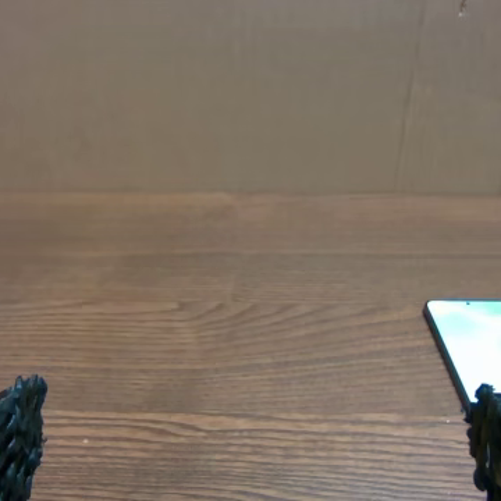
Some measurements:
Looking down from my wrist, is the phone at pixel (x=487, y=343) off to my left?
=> Nope
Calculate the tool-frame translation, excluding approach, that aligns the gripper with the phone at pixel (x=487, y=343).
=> 0.174m to the right and 0.143m down
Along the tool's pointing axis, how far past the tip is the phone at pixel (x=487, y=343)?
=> Approximately 0.209m
